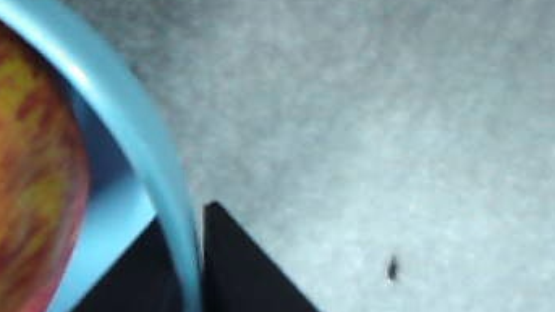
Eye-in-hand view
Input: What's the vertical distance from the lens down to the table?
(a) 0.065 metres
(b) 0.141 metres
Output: (b)
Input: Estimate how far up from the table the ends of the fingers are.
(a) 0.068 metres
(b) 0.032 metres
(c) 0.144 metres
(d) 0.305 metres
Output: (b)
